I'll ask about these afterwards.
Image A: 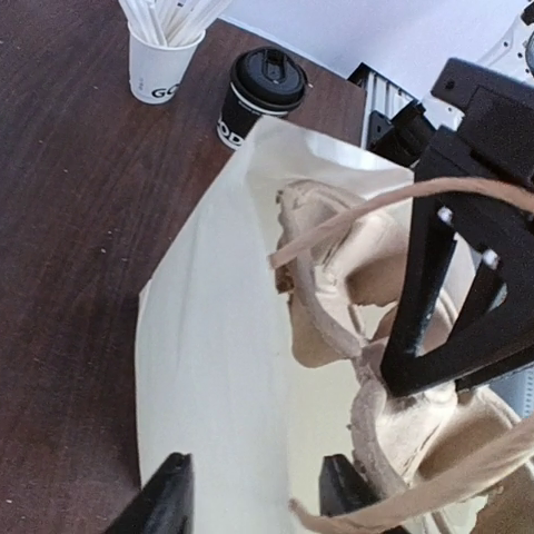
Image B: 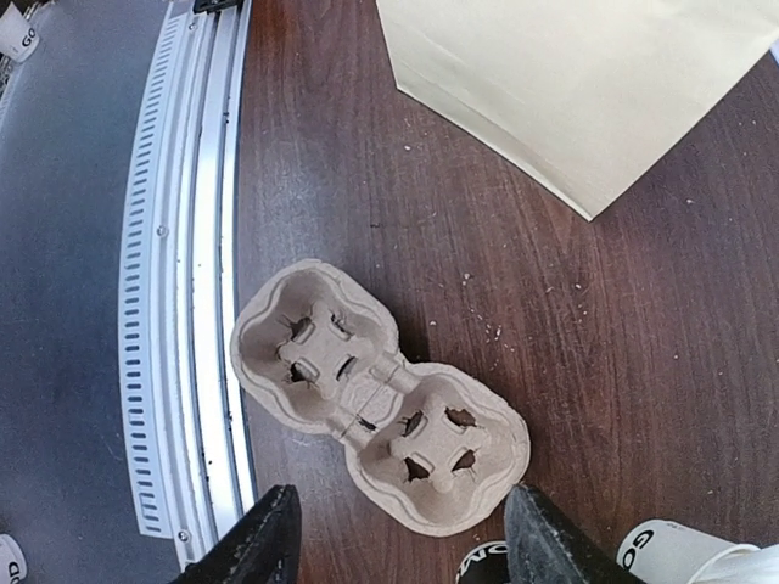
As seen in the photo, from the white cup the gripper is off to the left.
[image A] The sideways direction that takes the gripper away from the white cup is right.
